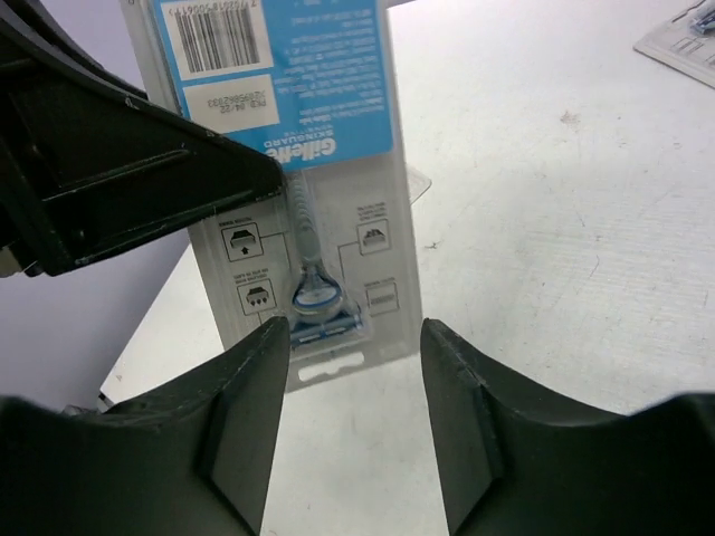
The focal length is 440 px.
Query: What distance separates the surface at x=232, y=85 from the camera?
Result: 0.159 m.
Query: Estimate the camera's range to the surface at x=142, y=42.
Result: 0.152 m.
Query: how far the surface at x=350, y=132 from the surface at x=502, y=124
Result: 0.317 m.
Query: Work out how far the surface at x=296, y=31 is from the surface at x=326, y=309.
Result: 0.119 m.
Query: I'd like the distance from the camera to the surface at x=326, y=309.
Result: 0.211 m.
